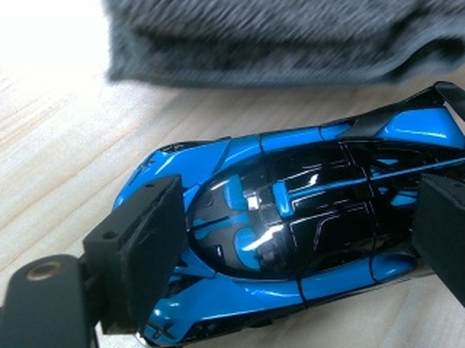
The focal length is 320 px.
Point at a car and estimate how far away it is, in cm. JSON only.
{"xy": [300, 195], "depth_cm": 9.9}
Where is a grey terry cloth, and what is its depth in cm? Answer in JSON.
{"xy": [188, 42], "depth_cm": 11.3}
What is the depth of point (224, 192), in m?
0.109
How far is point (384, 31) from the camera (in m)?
0.118
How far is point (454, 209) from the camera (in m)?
0.072
